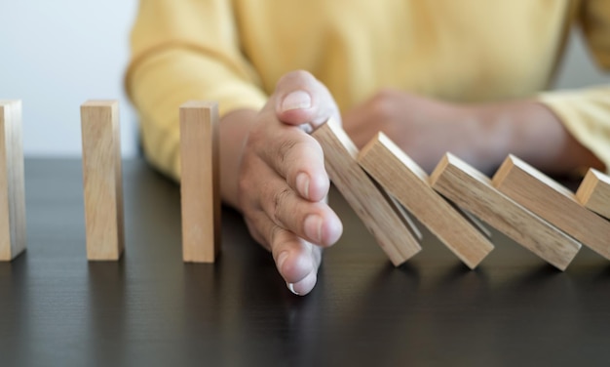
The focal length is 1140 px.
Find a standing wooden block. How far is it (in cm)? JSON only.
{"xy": [200, 181], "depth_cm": 53.5}
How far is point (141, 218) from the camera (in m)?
0.60
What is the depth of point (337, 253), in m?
0.54
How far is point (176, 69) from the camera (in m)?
0.75
